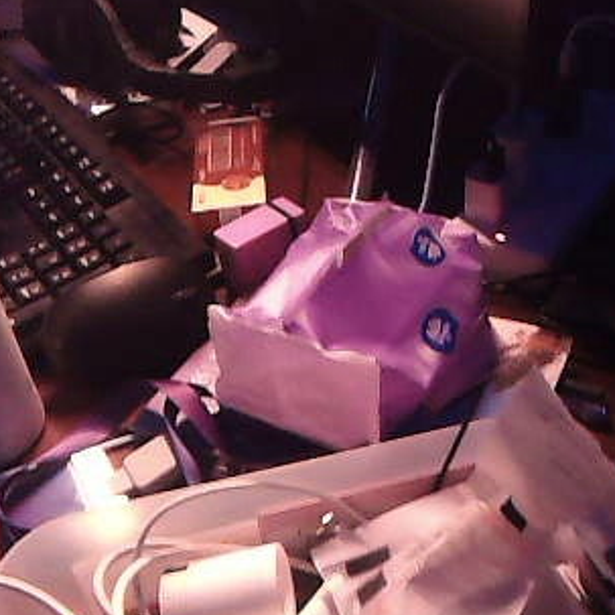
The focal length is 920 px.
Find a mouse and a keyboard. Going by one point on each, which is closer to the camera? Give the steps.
Mouse: at (126, 321), depth ≈ 51.4 cm
Keyboard: at (59, 210), depth ≈ 60.6 cm
Comparison: 51.4 < 60.6
Closer: mouse
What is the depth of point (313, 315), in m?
0.437
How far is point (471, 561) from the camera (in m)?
0.347
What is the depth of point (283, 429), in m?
0.468
